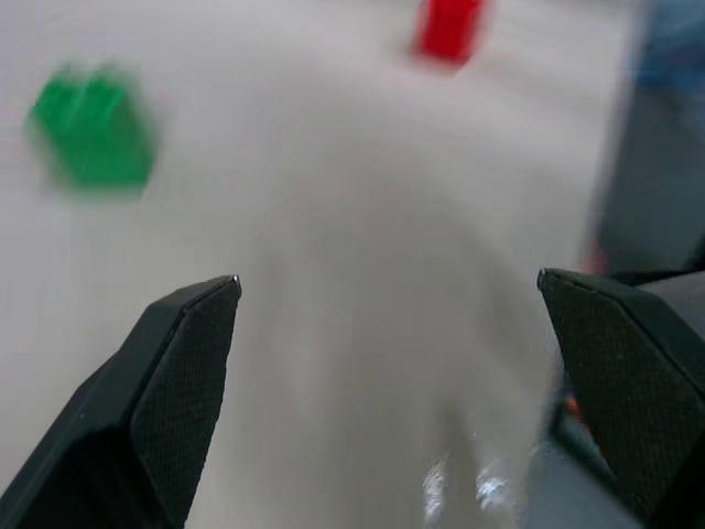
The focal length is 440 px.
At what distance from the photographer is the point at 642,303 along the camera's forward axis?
0.242 ft

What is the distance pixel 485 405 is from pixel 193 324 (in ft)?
0.360

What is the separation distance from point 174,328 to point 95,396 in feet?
0.050

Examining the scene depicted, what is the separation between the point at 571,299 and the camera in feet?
0.295

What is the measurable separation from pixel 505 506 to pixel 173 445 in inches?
4.21

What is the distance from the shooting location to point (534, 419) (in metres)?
0.146

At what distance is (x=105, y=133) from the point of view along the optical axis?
17.8cm

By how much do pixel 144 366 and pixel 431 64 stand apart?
297 mm

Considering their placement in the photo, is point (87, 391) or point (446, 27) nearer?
point (87, 391)

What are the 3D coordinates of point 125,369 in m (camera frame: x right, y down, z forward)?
(-0.033, 0.015, 0.063)

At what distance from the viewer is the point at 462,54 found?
0.887ft

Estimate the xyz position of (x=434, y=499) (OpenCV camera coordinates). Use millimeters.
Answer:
(25, 70, 129)

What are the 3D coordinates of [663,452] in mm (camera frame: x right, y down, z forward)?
(46, 27, 63)

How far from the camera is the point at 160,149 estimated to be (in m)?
0.232

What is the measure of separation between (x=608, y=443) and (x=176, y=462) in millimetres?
73

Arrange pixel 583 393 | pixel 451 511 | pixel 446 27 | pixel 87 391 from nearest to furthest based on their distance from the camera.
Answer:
pixel 87 391 → pixel 583 393 → pixel 451 511 → pixel 446 27

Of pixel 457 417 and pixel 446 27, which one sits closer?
pixel 457 417

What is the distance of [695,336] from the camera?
0.067 m

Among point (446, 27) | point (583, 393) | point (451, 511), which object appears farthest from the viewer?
point (446, 27)

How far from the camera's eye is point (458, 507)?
0.128 meters

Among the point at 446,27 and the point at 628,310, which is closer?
the point at 628,310

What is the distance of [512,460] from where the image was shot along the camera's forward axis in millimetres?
137

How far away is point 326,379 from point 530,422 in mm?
70
